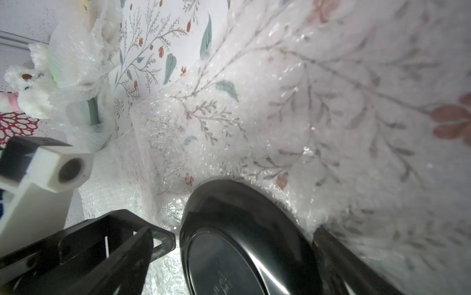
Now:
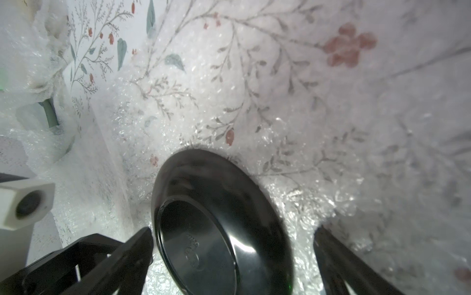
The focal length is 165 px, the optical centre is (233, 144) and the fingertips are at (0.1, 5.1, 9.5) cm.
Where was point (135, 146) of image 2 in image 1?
[171, 160]
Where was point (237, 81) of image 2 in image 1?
[300, 125]
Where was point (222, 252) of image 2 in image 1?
out of view
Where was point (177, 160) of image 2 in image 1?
[214, 189]
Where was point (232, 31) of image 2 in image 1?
[304, 71]
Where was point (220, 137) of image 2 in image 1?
[269, 178]
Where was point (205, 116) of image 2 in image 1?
[254, 152]
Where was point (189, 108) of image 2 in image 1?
[236, 138]
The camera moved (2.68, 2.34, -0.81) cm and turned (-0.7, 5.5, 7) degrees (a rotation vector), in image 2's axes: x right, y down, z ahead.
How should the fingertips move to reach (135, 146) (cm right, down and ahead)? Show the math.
In image 1: (171, 160)
Lens distortion: small
With the camera's turn undone = (171, 160) rotated by (0.7, -5.5, -7) degrees = (155, 167)
Disparity in y = 167 - 146 = 21 px
Pixels from centre = 167 - 144 = 23 px
Depth = (focal length × move down - pixels from centre × move ahead) / disparity = (165 × 2.34 - 23 × (-0.81)) / 21 = (386.1 - (-18.63)) / 21 = 404.73 / 21 = 19.3 cm
Right of the camera = (x - centre x) × depth / focal length = (135 - 233) × 19.3 / 165 = -11.5 cm
Down from the camera = (y - centre y) × depth / focal length = (146 - 144) × 19.3 / 165 = 0.2 cm
From the fingertips = (right, down, depth) - fingertips = (-11.5, 0.2, 19.3) - (0.1, 5.1, 9.5) = (-11.6, -4.9, 9.8) cm
If I closed now, would that point be between the fingertips? no
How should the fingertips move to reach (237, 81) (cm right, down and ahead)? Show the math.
In image 1: (300, 125)
Lens distortion: small
With the camera's turn undone = (300, 125) rotated by (0.7, -5.5, -7) degrees = (280, 117)
Disparity in x = 280 - 237 = 43 px
Pixels from centre = 280 - 233 = 47 px
Depth = (focal length × move right - pixels from centre × move ahead) / disparity = (165 × 2.68 - 47 × (-0.81)) / 43 = (442.2 - (-38.07)) / 43 = 480.27 / 43 = 11.2 cm
Right of the camera ≈ 0.3 cm
Down from the camera ≈ -4.0 cm
From the fingertips = (right, down, depth) - fingertips = (0.3, -4.0, 11.2) - (0.1, 5.1, 9.5) = (0.2, -9.1, 1.7) cm
If I closed now, would that point be between the fingertips? no
